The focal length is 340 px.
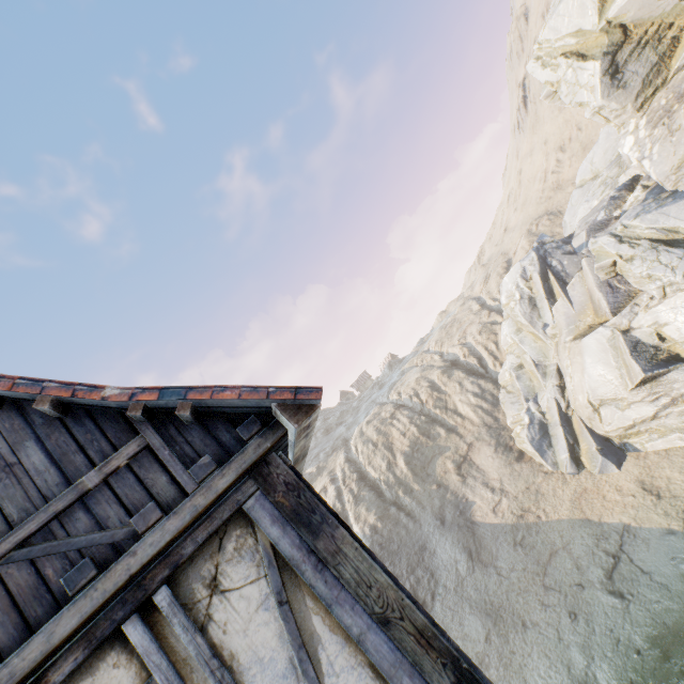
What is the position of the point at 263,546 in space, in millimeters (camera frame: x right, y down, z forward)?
(-541, 1408, 2354)

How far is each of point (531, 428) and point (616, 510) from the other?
7927 millimetres

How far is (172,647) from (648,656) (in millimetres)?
17775

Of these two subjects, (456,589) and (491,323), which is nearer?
(456,589)

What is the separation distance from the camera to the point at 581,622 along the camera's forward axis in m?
14.4

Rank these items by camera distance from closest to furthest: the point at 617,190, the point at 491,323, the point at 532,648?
the point at 532,648
the point at 617,190
the point at 491,323

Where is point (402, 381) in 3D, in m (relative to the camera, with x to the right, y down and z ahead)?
(9.03, 5.83, 51.12)

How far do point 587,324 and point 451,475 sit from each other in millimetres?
15223

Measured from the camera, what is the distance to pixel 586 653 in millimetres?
13477

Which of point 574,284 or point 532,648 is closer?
point 532,648

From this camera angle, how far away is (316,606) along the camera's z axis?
2.26m

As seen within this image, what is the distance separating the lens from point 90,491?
2.24 meters

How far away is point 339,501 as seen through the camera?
118 feet

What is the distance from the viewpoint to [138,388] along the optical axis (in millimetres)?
2342

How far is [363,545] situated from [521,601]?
2042 centimetres

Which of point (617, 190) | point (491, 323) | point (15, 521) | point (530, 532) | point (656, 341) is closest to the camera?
point (15, 521)

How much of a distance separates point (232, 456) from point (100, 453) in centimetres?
88

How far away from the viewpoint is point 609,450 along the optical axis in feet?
62.4

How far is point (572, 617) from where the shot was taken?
48.8 feet

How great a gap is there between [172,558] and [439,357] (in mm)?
47728

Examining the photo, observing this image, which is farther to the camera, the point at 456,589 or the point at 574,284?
the point at 574,284

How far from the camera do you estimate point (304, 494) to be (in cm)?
257

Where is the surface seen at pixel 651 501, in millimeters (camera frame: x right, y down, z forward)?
(14199, 7333, 15695)
